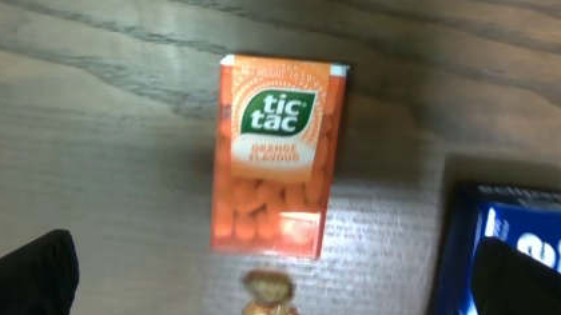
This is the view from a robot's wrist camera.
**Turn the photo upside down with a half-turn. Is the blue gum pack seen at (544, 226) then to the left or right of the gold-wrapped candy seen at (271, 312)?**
left

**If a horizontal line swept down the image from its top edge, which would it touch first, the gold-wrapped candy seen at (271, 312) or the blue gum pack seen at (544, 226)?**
the blue gum pack

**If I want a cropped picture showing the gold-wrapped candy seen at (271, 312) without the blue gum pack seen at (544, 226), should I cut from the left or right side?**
right

